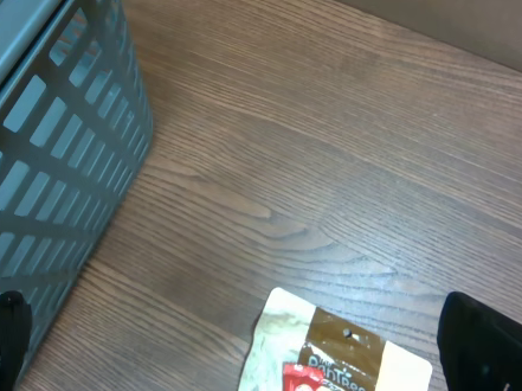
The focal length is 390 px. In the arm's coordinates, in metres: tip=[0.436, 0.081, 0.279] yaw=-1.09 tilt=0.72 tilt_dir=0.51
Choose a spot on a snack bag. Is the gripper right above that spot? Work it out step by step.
Snack bag: at (308, 338)
Where the gripper would land: (235, 292)
Gap right in the picture ~ 0.067 m
Gap up in the picture ~ -0.040 m
Picture right, in the arm's axes = (cos(yaw), sin(yaw)) = (cos(-1.09), sin(-1.09)) = (0.462, -0.887)
Picture up, in the arm's axes = (-sin(yaw), cos(yaw)) = (0.887, 0.462)
Move = gap right * picture right + gap up * picture up = 0.067 * (0.462, -0.887) + (-0.040) * (0.887, 0.462) = (-0.005, -0.078) m
Target = tip + move = (0.436, 0.081) + (-0.005, -0.078) = (0.431, 0.003) m
Distance to move = sqrt((-0.005)**2 + (-0.078)**2) = 0.078 m
Lined up (within 0.02 m)? 0.078 >= 0.02, so no
